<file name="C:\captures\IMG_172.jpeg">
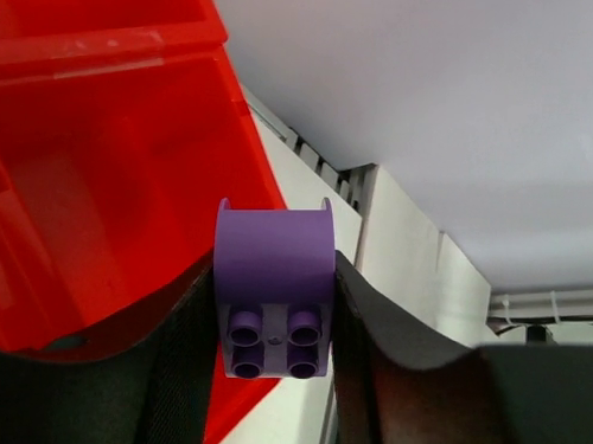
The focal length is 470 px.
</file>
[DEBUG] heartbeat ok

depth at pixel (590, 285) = 544 mm.
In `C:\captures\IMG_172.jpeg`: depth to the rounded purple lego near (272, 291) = 122 mm.
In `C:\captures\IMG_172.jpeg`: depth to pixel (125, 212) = 237 mm.
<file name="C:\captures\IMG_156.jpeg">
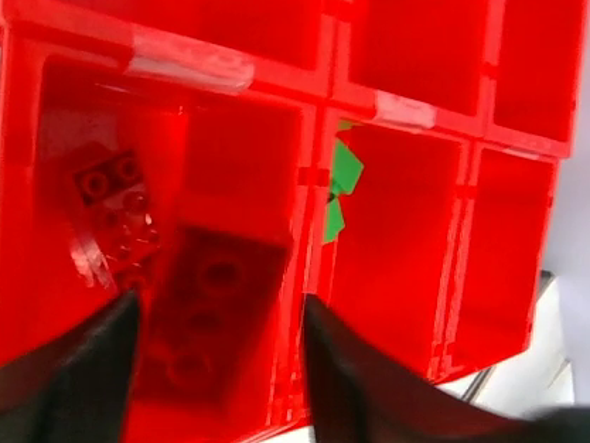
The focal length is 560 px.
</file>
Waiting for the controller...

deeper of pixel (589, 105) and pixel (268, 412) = Pixel (589, 105).
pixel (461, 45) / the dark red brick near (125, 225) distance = 193 mm.
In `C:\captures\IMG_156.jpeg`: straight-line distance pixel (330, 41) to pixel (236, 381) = 144 mm.
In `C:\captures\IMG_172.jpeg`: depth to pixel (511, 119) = 348 mm.
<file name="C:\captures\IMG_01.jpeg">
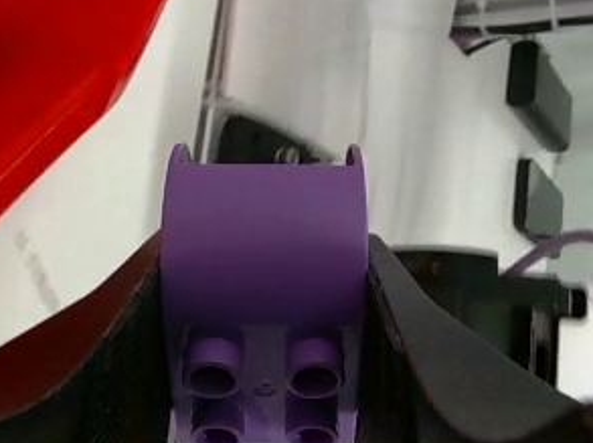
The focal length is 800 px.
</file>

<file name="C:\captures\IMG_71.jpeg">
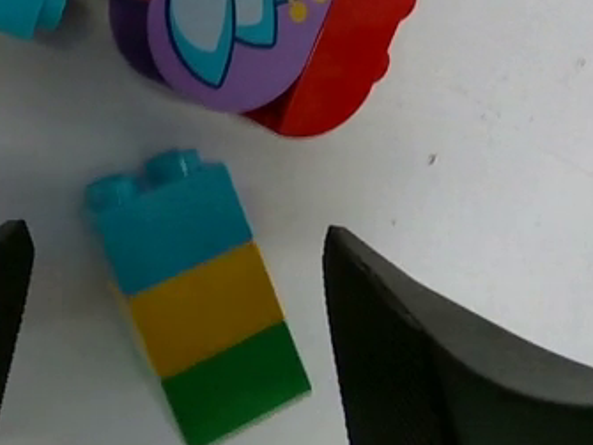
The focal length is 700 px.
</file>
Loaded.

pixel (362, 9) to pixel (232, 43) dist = 32 mm.
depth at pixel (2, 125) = 153 mm.
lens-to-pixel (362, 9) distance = 152 mm.
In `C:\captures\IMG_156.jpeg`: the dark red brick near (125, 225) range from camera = 234 mm.
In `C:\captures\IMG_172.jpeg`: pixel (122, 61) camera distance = 162 mm.
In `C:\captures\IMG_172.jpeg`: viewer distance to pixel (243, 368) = 141 mm.
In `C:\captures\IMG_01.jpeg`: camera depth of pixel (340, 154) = 458 mm.
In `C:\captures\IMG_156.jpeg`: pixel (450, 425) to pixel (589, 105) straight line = 463 mm.
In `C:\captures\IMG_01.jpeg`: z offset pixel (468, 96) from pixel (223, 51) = 283 mm.
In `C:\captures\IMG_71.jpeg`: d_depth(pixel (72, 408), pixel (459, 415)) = 109 mm.
